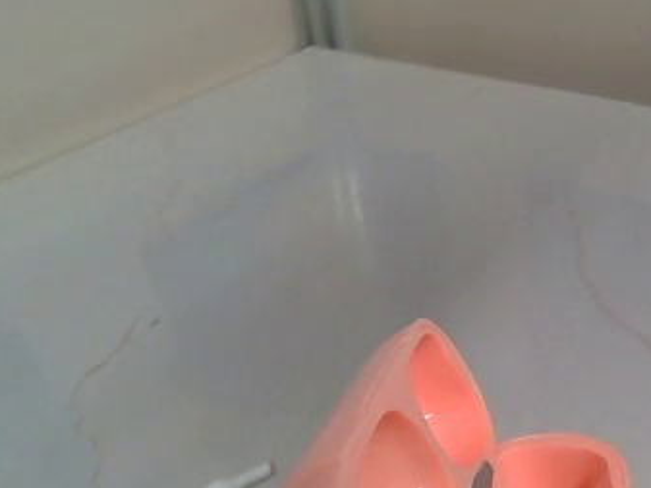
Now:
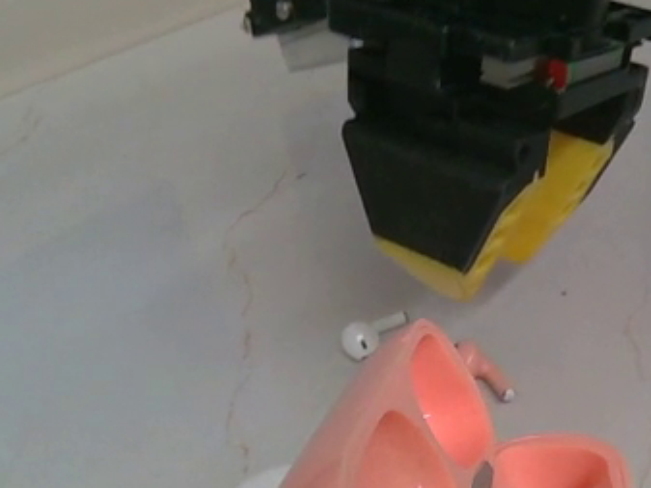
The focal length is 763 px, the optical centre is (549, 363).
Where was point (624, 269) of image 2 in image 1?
[496, 389]
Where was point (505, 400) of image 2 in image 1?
out of view
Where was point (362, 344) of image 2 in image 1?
out of view
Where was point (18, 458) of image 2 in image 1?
out of view
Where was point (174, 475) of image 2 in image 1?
out of view
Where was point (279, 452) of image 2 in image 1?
out of view
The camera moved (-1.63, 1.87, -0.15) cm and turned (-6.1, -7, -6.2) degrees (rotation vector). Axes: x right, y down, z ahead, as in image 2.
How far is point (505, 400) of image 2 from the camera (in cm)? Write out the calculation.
In image 1: out of view, so can't triangulate
Depth ~ 30.3 cm
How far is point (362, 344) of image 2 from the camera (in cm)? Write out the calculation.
In image 1: out of view, so can't triangulate
Depth ~ 31.6 cm
